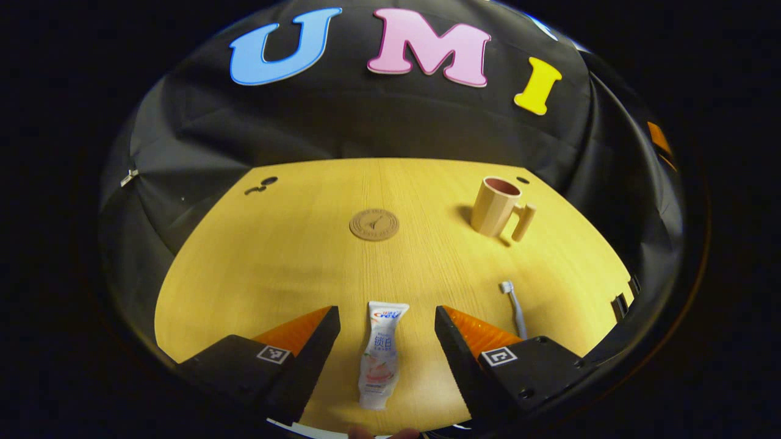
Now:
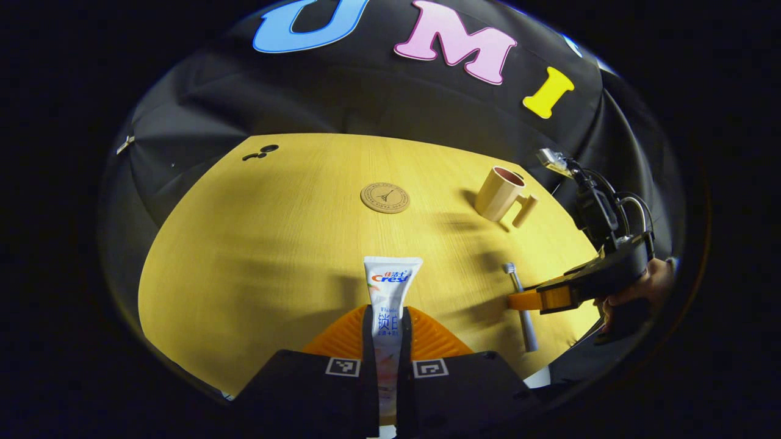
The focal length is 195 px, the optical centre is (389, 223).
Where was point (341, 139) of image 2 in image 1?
[337, 165]
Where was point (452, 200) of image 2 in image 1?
[445, 219]
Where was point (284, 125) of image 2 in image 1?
[282, 155]
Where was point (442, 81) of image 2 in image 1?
[424, 92]
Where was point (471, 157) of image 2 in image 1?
[471, 168]
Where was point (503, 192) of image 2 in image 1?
[496, 205]
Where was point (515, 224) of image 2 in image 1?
[515, 237]
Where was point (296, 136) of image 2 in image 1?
[295, 166]
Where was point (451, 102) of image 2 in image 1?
[439, 113]
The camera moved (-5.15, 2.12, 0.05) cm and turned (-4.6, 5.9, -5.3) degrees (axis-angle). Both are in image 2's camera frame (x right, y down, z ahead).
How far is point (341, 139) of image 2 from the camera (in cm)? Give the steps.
Match in image 1: (337, 165)
Lens distortion: too large to triangulate
Depth by eye ≈ 50.4 cm
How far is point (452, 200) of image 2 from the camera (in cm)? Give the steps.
Match in image 1: (445, 219)
Lens distortion: small
Without the rotation = (445, 219) rotated by (4.6, -5.9, 5.3) degrees = (425, 208)
Shift in x = 425 − 452 = -27 px
Pixels from centre = 425 − 389 = 36 px
Depth = (focal length × move right − pixels from centre × move ahead) ÷ shift = (195 × (-5.15) − 36 × 0.05) ÷ (-27) = (-1004.25 − 1.8) ÷ (-27) = -1006.05 ÷ (-27) = 37.3 cm
